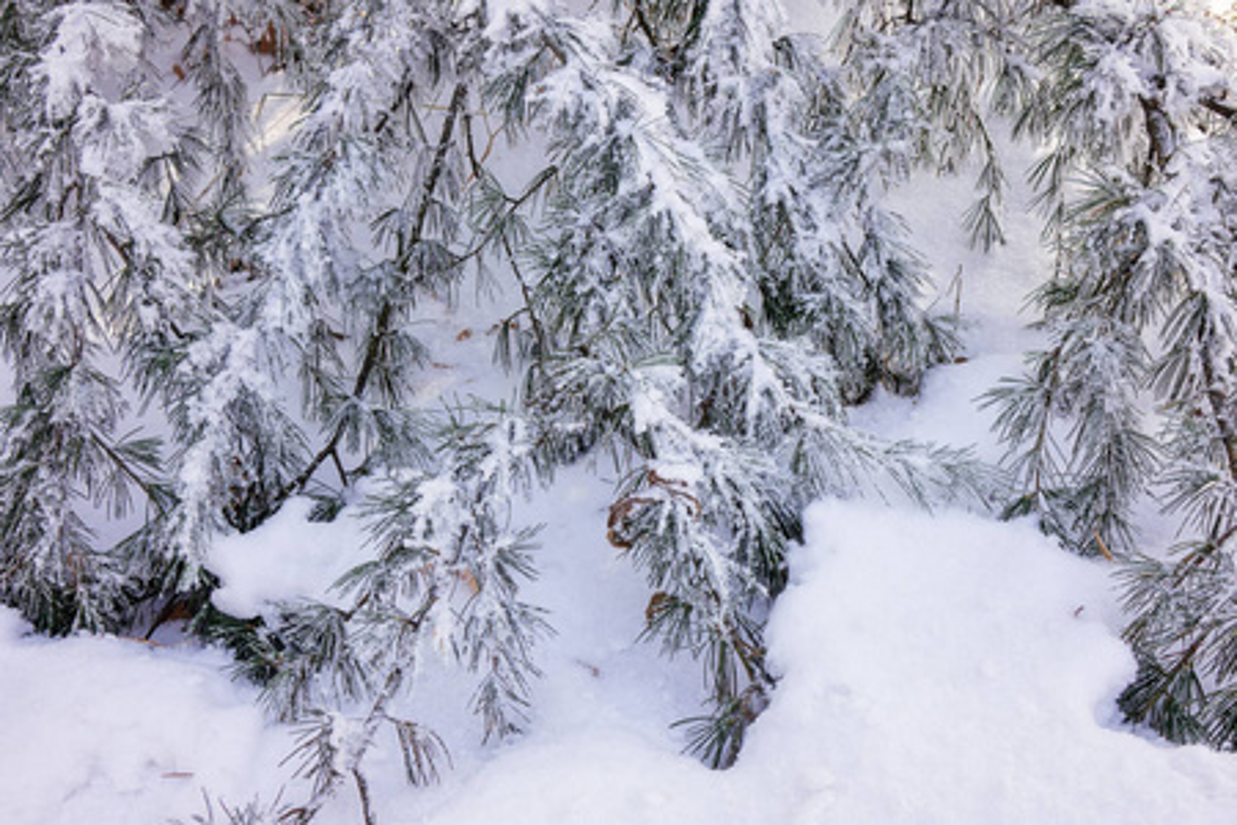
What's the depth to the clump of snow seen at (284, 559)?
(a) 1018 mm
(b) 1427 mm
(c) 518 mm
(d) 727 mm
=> (b)
